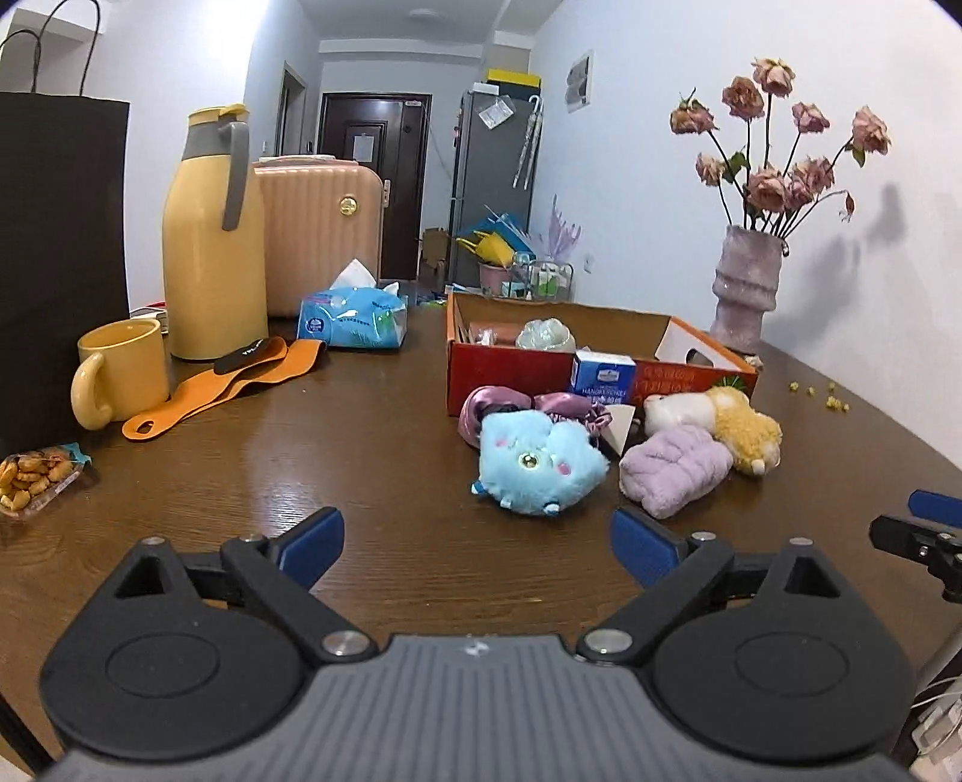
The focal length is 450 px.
**Between the brown table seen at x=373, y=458 and the red cardboard box, which is at greater depth?**
the red cardboard box

**Between the lilac fluffy roll and the small blue carton, which is at greater depth?**
the small blue carton

**Between the blue plush toy and the yellow-and-white plush, which is at greater depth?**
the yellow-and-white plush

**Let's figure out how wide the blue plush toy is. Answer in mm.**
89mm

**I want to know how far the red cardboard box seen at x=511, y=373 is from the lilac fluffy roll seen at x=677, y=470. Answer in mm.**
166mm

